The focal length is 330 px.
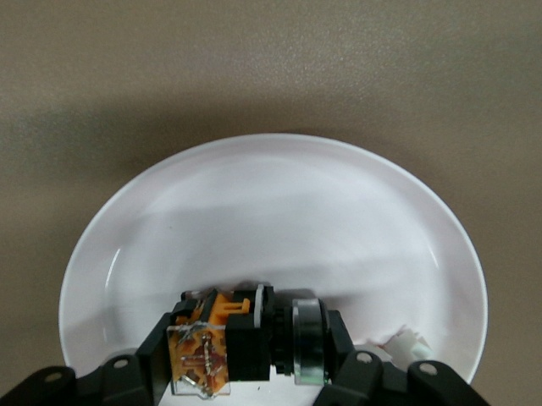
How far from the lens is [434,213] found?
0.14 meters

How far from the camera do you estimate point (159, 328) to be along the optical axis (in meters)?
0.14

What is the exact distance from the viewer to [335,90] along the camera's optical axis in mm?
132

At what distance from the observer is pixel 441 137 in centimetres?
13.8

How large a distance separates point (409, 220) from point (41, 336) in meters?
0.19

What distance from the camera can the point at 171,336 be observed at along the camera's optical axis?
13.3cm

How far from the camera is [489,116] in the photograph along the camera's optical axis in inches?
5.36

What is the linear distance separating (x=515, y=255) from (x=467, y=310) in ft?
0.12

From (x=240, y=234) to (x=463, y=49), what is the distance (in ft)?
0.39

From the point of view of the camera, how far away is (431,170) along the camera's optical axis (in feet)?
0.47

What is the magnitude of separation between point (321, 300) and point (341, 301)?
0.049 feet

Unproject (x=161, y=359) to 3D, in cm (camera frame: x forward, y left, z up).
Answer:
(12.7, 4.4, -6.1)

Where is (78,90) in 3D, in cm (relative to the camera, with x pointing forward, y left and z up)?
(12.9, 7.7, 4.5)

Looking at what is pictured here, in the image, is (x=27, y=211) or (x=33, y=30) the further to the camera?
(x=27, y=211)

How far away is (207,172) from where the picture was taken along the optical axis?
0.442 feet

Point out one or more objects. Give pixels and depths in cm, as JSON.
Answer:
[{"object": "orange switch", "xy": [241, 342], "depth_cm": 12.9}]
